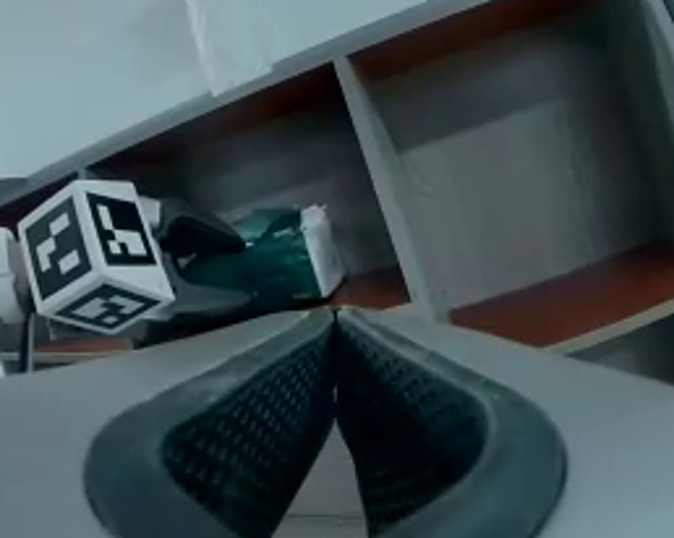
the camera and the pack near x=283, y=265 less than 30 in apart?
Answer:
Yes.
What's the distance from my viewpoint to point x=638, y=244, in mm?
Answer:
375 mm.
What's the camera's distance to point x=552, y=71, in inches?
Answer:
13.5 in.
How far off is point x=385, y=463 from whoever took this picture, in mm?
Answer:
109 mm.
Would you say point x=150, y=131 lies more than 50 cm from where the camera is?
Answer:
No.
